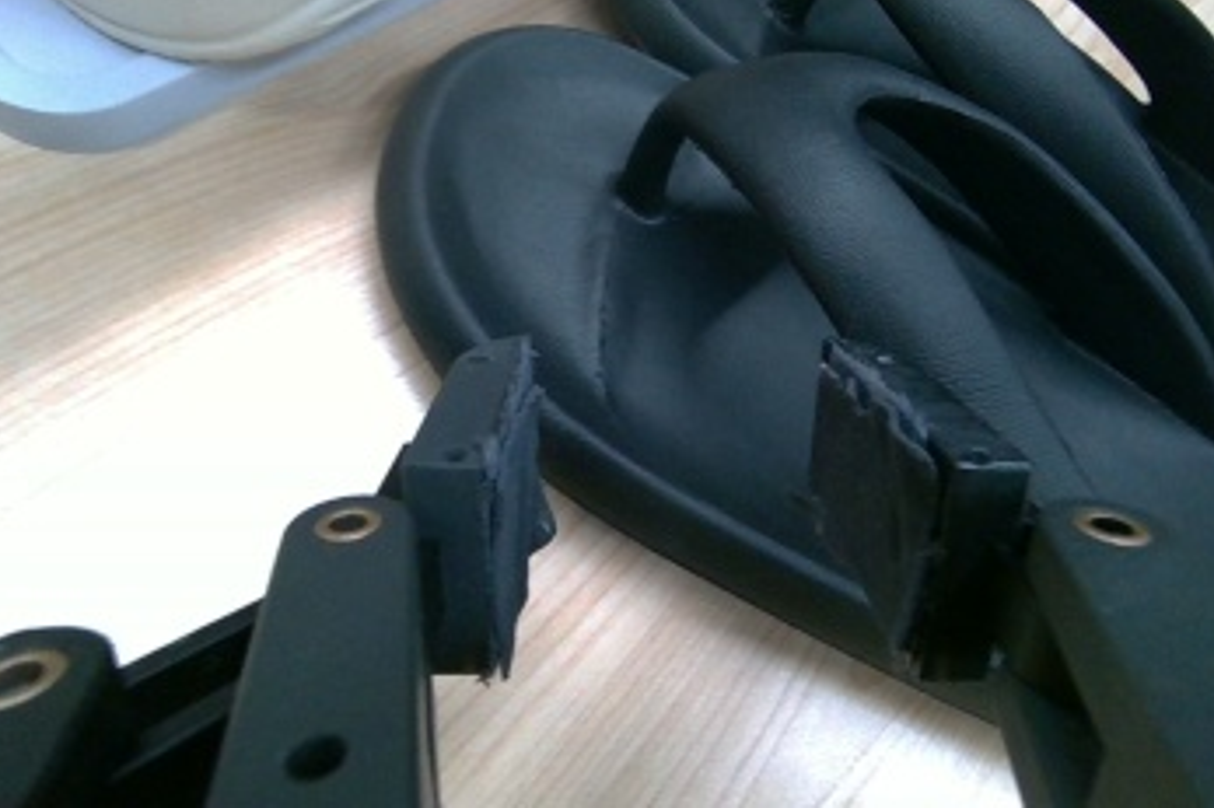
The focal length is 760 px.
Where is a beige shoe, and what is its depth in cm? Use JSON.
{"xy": [190, 12], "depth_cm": 15.0}
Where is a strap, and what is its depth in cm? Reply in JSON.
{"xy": [774, 113], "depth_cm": 14.4}
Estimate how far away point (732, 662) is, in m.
0.160
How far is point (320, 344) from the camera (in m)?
0.160
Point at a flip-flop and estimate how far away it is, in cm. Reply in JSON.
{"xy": [680, 264], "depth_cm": 17.6}
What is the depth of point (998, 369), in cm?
12.6
